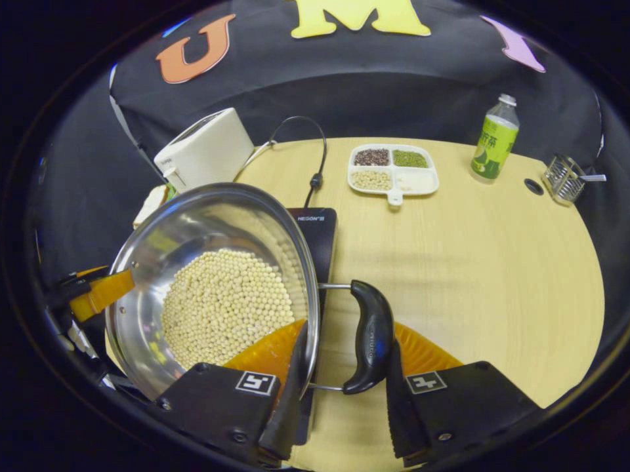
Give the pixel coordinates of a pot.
x=193, y=223

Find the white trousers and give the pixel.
I can't spot any white trousers.

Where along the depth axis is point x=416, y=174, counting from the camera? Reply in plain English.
The scene depth at point x=416, y=174 is 325mm.

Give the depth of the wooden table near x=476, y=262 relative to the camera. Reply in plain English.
From the viewpoint of this photo, the wooden table near x=476, y=262 is 221mm away.

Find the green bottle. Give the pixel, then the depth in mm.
x=493, y=139, 215mm

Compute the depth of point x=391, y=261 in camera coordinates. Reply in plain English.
By my estimate, point x=391, y=261 is 258mm from the camera.

